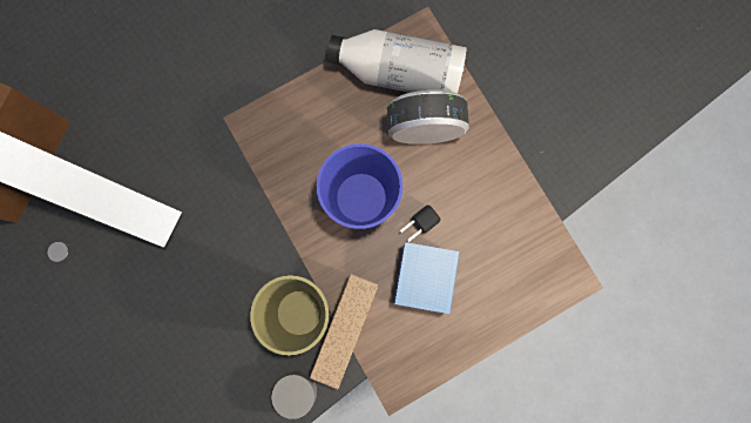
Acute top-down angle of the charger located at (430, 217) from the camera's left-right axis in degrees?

38°

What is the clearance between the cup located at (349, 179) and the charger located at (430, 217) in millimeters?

24 mm

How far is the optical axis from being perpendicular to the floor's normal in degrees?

82°

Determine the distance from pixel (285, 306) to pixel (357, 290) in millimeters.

86 mm

